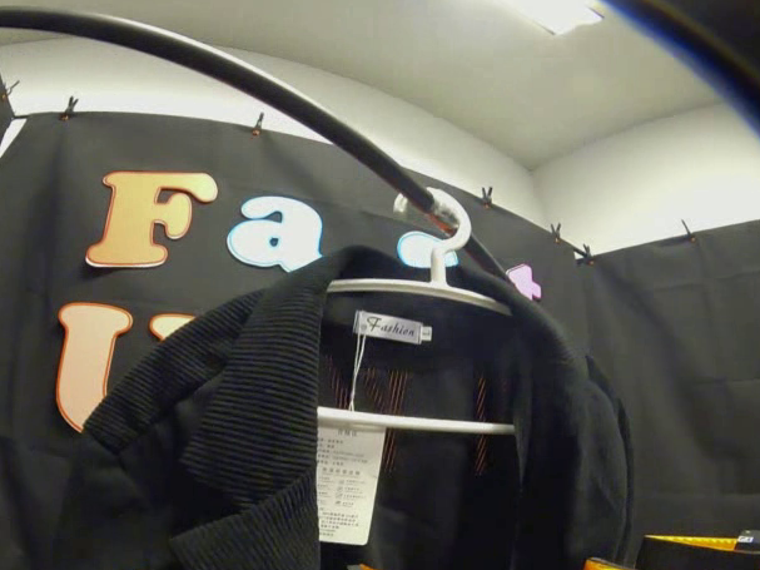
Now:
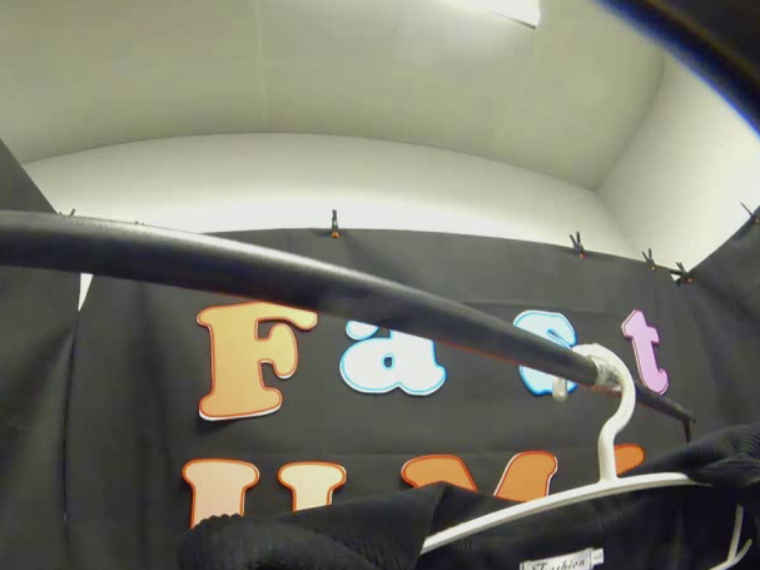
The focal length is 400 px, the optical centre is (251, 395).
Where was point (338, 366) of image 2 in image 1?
[226, 238]
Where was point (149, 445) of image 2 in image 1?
[32, 289]
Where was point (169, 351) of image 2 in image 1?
[70, 206]
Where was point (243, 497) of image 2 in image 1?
[113, 343]
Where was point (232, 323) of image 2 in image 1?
[135, 187]
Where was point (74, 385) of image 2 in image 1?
out of view
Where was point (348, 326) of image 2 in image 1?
[245, 206]
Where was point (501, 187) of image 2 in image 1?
[439, 139]
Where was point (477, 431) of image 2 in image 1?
hidden
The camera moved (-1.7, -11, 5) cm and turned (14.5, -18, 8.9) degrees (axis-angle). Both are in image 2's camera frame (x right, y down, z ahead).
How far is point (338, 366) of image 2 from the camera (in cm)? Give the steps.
Same point in image 1: (226, 238)
Lens distortion: too large to triangulate
Depth ≈ 80.4 cm
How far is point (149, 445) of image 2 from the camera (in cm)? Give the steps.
Same point in image 1: (32, 289)
Lens distortion: too large to triangulate
Depth ≈ 85.1 cm
